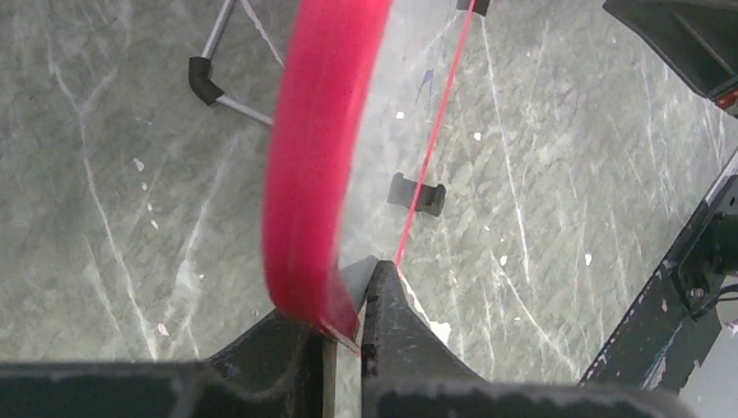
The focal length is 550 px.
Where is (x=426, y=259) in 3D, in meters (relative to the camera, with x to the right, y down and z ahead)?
(0.039, 0.034, 0.372)

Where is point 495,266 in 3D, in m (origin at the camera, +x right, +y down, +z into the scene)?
(0.094, 0.043, 0.408)

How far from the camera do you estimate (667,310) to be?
53.4 cm

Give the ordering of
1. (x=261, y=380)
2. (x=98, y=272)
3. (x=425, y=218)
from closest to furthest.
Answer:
(x=261, y=380)
(x=98, y=272)
(x=425, y=218)

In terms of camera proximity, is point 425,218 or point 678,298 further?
point 678,298

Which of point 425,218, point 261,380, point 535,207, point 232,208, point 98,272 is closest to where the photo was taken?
point 261,380

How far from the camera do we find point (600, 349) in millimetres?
477

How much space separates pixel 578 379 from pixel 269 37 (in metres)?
0.360

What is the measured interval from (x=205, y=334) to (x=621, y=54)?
46.3cm

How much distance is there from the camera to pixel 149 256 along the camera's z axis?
272 mm

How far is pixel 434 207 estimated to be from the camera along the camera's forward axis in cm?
37.4

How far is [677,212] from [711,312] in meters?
0.120

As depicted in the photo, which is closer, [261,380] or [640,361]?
[261,380]

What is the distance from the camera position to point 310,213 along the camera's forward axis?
75mm

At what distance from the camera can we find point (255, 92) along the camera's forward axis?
30.7 cm

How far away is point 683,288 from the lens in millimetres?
546

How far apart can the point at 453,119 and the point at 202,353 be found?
0.229 meters

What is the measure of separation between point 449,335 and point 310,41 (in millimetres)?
333

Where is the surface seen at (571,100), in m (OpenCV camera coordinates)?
(0.177, -0.095, 0.476)

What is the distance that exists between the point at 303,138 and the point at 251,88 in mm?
247

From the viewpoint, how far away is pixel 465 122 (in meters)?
0.401

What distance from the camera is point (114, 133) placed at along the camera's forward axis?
266 mm

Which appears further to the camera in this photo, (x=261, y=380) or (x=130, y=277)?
(x=130, y=277)
